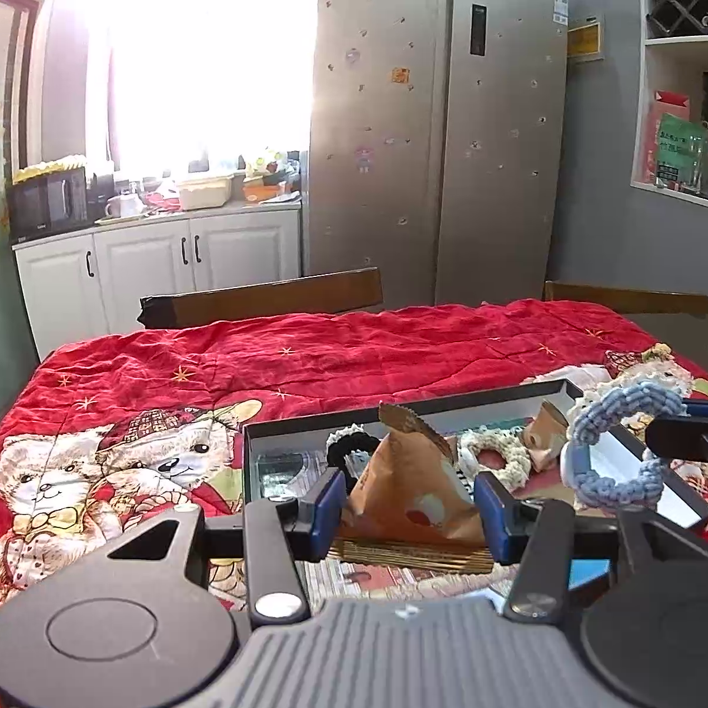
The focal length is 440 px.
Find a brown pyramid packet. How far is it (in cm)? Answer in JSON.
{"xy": [408, 494], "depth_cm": 13.1}
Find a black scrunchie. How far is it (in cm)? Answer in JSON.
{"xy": [356, 441], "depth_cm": 33.6}
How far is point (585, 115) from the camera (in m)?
1.328
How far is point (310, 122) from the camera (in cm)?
117.2
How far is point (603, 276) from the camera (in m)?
1.424
